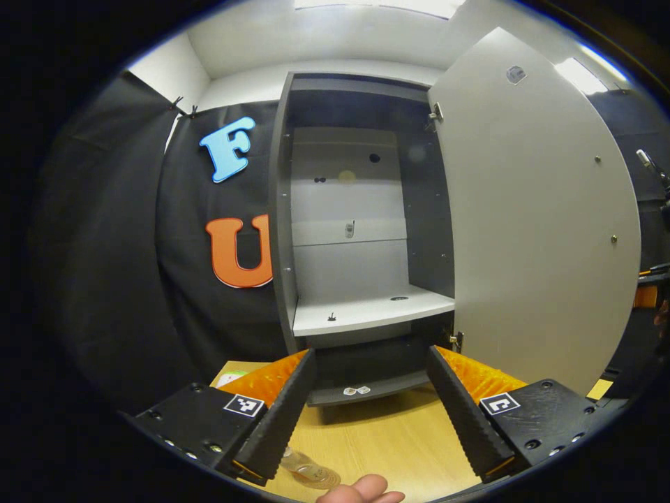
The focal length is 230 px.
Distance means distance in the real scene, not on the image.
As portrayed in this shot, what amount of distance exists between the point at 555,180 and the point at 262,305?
869mm

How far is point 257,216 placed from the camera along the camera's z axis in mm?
779

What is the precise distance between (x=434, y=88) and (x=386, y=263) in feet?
1.944

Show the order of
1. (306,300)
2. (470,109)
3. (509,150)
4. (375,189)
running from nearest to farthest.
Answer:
(509,150), (470,109), (306,300), (375,189)

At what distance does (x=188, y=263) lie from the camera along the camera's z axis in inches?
28.74

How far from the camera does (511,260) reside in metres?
0.265

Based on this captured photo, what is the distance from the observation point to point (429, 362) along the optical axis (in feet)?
0.413

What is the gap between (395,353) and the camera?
53.5cm

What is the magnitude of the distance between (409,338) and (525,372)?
16.44 inches

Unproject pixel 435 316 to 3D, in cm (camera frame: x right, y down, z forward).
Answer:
(25.1, 18.9, 50.2)

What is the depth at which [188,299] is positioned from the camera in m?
0.732

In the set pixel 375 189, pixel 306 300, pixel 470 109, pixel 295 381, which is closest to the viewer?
pixel 295 381

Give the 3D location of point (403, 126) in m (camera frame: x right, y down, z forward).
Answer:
(0.196, -0.458, 0.584)

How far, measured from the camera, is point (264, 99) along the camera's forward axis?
801mm

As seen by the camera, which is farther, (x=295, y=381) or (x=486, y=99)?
(x=486, y=99)

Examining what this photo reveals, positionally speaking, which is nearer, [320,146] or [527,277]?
[527,277]

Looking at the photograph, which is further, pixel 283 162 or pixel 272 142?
pixel 283 162

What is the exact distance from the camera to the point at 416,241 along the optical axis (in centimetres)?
60.7

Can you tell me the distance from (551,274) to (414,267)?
446 mm

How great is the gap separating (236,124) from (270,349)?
1.078 meters

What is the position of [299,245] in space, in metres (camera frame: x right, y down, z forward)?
(-0.102, -0.019, 0.634)

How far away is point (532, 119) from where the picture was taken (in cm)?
16.7

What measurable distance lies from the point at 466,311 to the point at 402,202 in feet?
1.426
